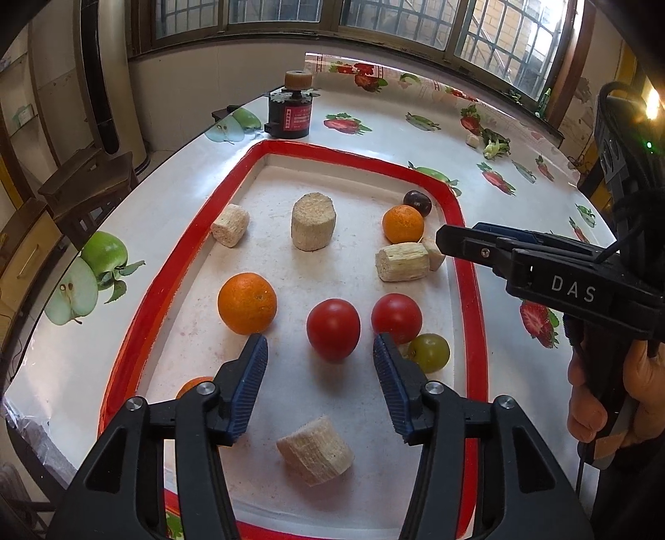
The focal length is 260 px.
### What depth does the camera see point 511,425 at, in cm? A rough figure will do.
5

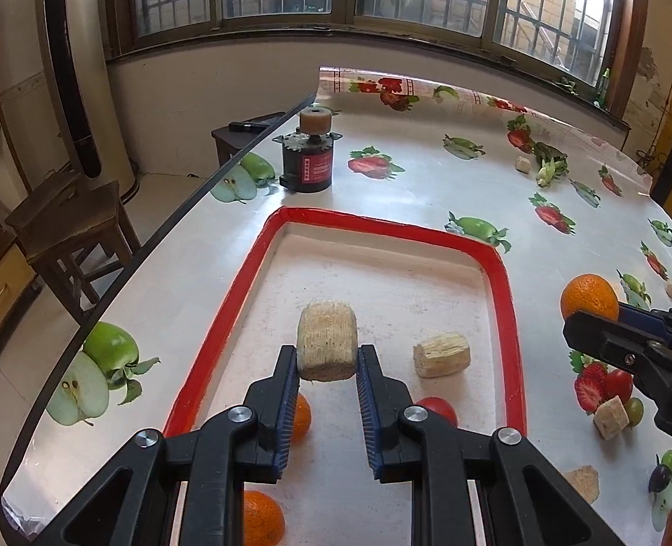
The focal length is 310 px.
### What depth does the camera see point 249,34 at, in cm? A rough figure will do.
107

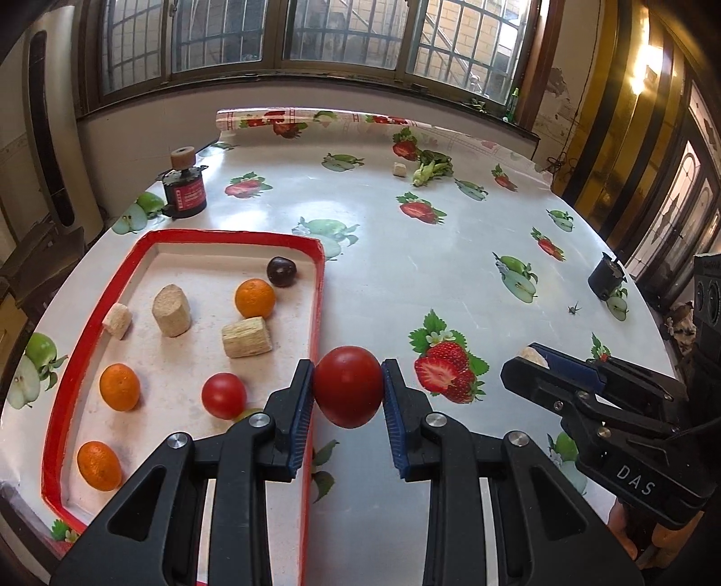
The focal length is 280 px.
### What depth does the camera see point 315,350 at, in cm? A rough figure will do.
19

